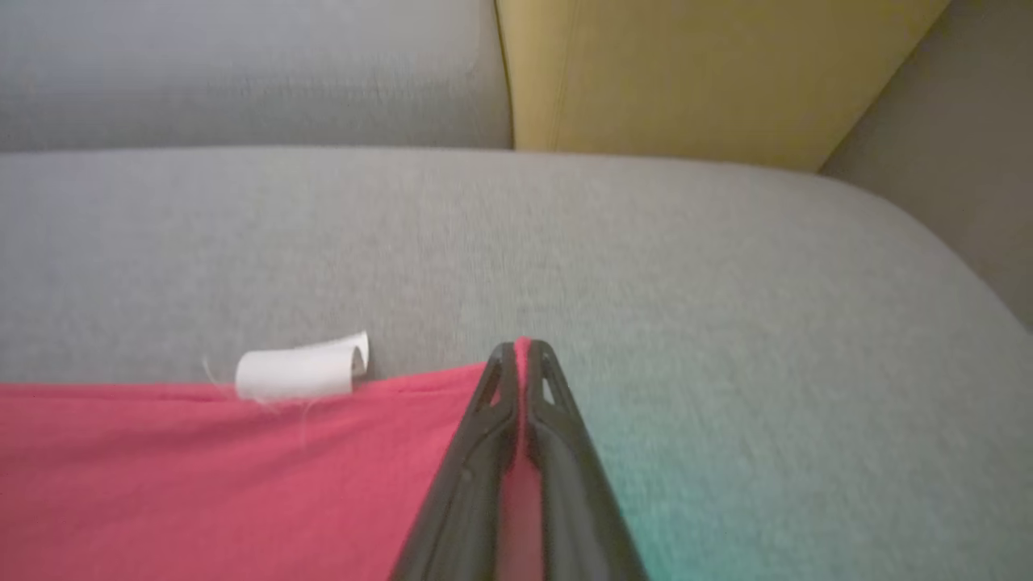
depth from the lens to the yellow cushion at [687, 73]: 11.5 inches.
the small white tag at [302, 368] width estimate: 0.7 inches.
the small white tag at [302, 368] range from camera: 4.9 inches.
